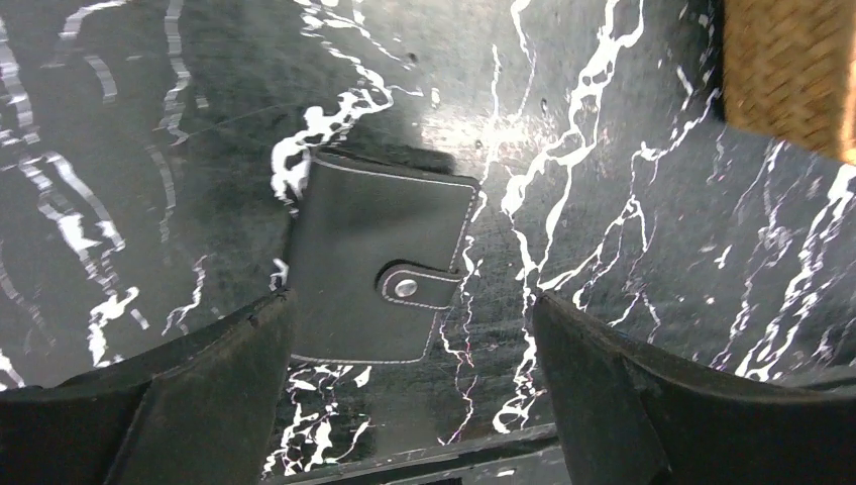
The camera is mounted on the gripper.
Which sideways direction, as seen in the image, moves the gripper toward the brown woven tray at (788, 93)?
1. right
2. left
1
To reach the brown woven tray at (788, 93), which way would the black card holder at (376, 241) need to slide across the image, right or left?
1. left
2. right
2
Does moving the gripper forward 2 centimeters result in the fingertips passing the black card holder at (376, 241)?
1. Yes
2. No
2
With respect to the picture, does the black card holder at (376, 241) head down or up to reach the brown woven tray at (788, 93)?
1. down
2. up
2
